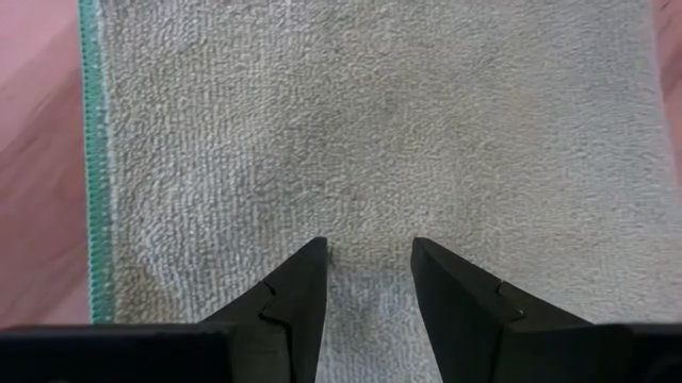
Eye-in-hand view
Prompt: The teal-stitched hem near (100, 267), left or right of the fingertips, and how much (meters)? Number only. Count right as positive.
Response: -0.084

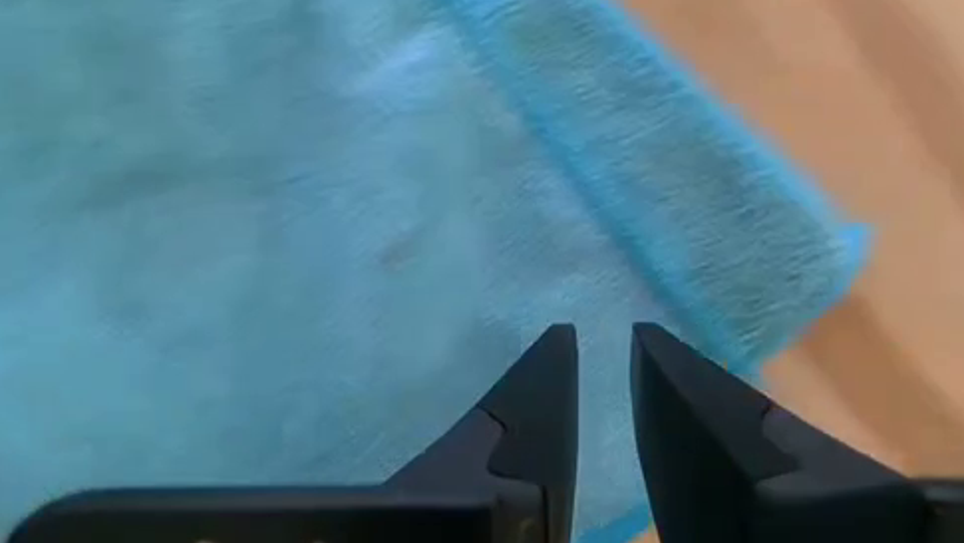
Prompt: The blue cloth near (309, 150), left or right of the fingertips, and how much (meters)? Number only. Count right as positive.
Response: -0.054

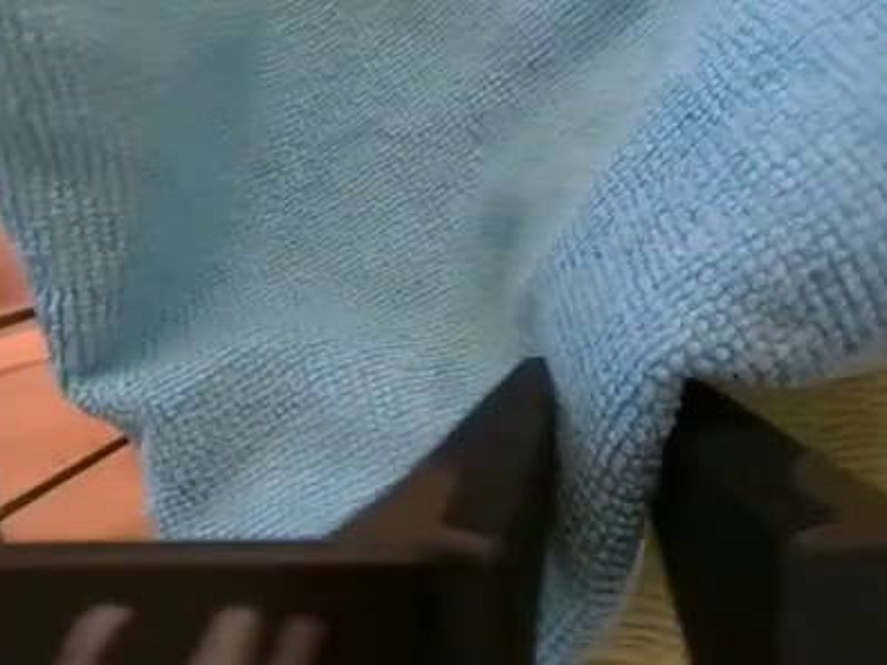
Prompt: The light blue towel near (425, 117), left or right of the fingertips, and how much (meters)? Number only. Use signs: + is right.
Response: -0.029

